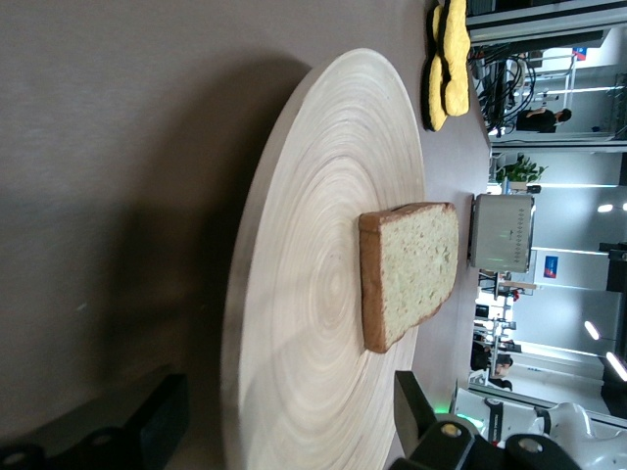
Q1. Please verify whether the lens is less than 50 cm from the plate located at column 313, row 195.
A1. Yes.

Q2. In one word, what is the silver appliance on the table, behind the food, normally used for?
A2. Toasting

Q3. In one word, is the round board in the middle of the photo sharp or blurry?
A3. Sharp

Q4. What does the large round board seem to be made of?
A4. It seems to be made of wood.

